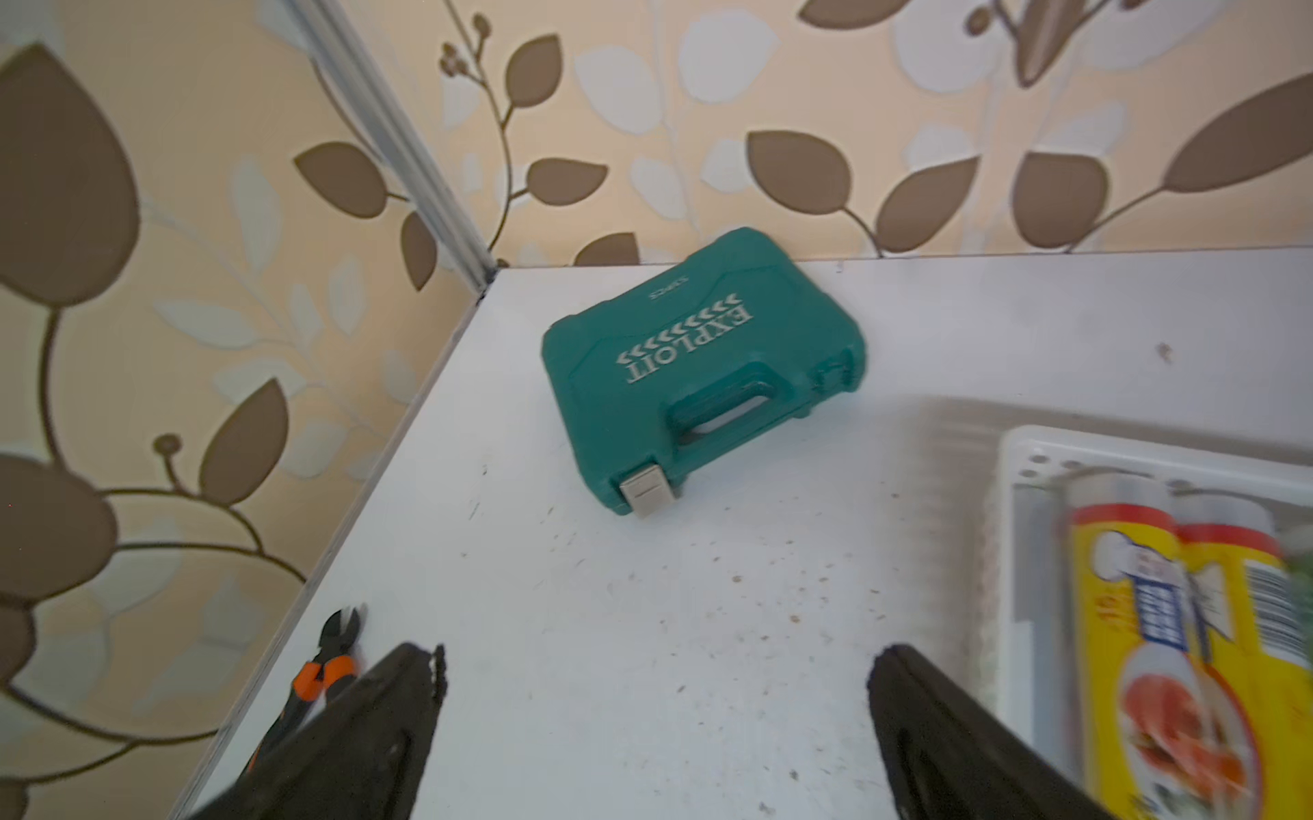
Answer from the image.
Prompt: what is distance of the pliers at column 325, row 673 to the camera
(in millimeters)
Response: about 352 mm

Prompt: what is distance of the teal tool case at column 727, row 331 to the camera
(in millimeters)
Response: about 386 mm

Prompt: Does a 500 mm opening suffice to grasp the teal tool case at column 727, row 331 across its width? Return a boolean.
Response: true

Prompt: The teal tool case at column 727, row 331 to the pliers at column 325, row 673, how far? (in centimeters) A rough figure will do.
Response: about 40 cm

